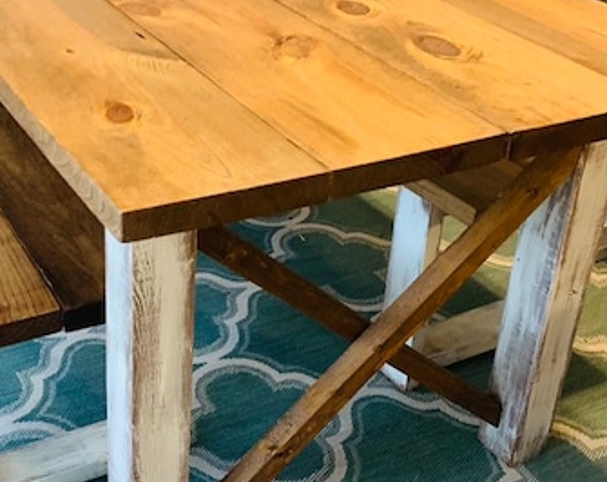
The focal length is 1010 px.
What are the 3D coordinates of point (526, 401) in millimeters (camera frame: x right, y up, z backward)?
(357, -258, -1664)

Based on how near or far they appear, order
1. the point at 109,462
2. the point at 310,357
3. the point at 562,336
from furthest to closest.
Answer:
the point at 310,357
the point at 562,336
the point at 109,462

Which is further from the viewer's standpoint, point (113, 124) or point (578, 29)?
point (578, 29)

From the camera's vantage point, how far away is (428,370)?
1588 millimetres

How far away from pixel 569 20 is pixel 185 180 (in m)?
0.71

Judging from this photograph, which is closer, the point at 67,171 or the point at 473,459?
the point at 67,171

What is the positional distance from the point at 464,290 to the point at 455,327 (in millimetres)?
270

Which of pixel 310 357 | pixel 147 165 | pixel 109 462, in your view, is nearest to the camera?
pixel 147 165

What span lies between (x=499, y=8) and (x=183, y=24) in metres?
0.46

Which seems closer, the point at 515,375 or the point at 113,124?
the point at 113,124

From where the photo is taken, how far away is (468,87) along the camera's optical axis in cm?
121

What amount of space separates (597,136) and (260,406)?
860 mm

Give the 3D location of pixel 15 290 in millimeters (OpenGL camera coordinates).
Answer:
(-370, -64, -1277)

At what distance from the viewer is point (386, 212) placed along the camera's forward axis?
8.16 feet

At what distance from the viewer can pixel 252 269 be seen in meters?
1.37

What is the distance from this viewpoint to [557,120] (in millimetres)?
1140

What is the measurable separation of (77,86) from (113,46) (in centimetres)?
14

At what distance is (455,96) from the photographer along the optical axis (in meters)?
1.19

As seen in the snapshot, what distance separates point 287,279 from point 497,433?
530mm

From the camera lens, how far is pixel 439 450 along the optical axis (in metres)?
1.75

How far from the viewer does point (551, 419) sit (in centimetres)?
173

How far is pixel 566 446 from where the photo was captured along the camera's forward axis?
179cm

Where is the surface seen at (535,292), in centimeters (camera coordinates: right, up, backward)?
(35, -8, -158)
